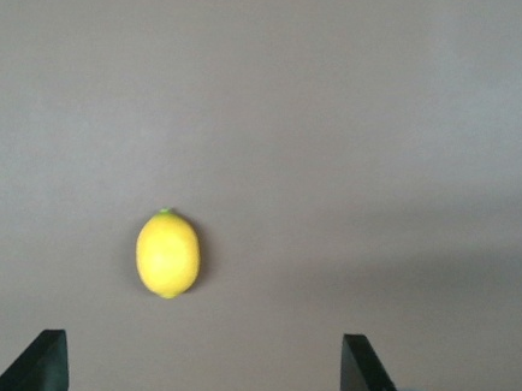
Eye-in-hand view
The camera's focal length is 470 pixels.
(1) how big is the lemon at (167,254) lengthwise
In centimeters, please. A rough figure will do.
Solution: 9 cm.
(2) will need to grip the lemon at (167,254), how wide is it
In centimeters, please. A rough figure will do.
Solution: 7 cm.
